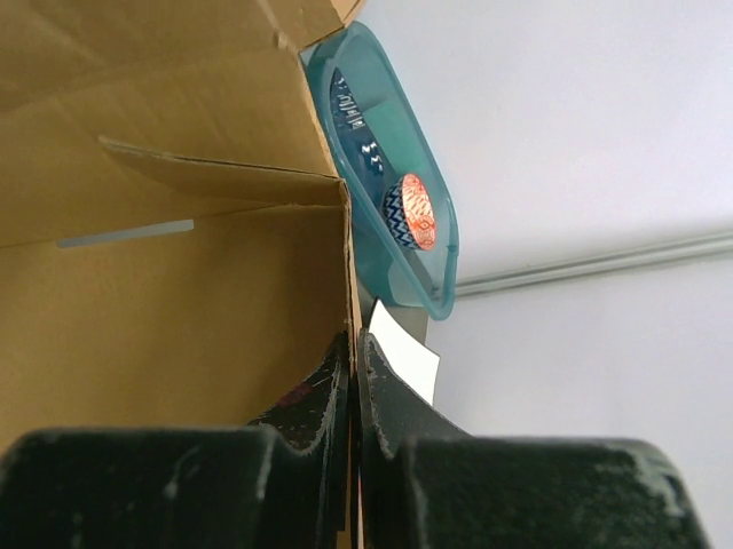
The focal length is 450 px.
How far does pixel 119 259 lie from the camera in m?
0.189

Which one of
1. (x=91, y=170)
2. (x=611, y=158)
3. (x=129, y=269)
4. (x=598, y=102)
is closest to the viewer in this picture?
(x=91, y=170)

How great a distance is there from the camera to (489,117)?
619 mm

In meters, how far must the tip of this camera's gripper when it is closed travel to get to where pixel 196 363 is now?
0.067

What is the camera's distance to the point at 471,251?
81.1 centimetres

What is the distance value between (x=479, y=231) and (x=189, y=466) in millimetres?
776

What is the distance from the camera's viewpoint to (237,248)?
0.183 m

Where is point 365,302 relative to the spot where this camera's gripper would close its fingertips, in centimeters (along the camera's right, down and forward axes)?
(0.3, 1.1, 43.4)

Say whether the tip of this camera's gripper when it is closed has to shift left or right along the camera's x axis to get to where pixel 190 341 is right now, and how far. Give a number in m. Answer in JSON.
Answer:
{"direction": "left", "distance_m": 0.065}

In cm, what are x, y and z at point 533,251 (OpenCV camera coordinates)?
(29.1, -4.8, 78.1)

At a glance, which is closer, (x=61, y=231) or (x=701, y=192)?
(x=61, y=231)

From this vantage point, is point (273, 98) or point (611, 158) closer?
point (273, 98)

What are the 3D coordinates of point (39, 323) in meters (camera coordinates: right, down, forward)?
(-0.137, 0.019, 0.186)

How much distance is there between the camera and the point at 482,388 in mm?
714

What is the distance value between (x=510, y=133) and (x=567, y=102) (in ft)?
0.266

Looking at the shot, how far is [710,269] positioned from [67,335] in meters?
0.805

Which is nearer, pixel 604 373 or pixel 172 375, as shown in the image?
pixel 172 375

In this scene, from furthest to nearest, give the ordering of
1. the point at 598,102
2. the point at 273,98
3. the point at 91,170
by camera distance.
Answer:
the point at 598,102
the point at 91,170
the point at 273,98

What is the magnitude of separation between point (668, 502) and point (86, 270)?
0.212m

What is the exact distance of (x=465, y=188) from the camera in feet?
2.342

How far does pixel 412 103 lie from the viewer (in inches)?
24.73

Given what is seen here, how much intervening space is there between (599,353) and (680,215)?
24.4 cm

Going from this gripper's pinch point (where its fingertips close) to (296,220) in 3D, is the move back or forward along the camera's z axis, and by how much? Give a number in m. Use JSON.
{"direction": "forward", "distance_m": 0.034}

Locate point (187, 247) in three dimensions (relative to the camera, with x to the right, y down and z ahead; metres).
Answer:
(-0.075, -0.013, 0.187)

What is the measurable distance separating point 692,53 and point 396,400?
2.065 feet

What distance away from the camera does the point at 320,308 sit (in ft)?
0.561

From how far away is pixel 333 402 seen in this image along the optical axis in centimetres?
8.8
